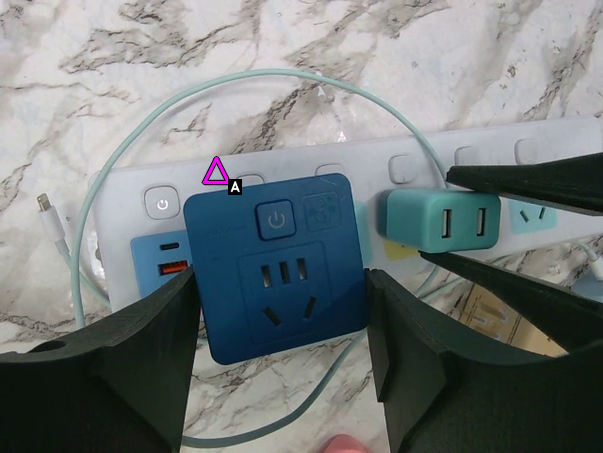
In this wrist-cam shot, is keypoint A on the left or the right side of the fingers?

left

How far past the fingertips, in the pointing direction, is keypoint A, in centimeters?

around 5.6 cm

